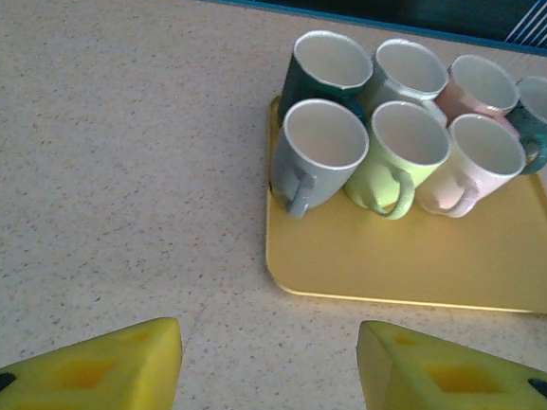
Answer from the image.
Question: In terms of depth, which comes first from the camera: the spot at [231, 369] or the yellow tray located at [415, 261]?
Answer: Pretty sure it's the spot at [231, 369].

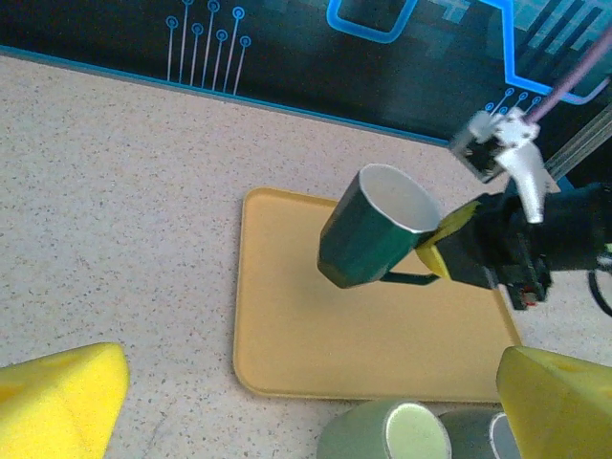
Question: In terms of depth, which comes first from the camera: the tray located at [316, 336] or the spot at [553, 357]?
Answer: Pretty sure it's the spot at [553, 357].

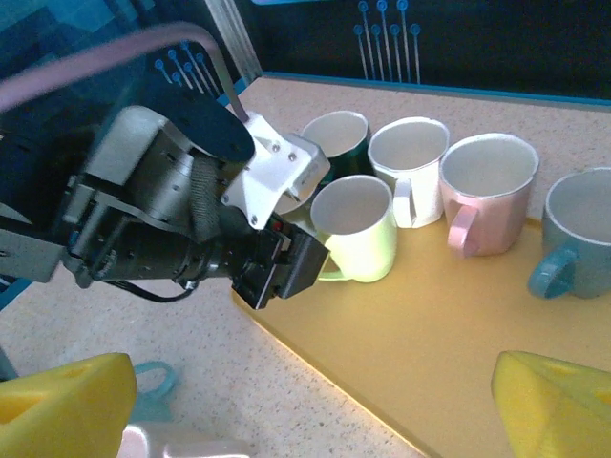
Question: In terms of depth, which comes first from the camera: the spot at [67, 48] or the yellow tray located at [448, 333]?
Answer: Pretty sure it's the yellow tray located at [448, 333].

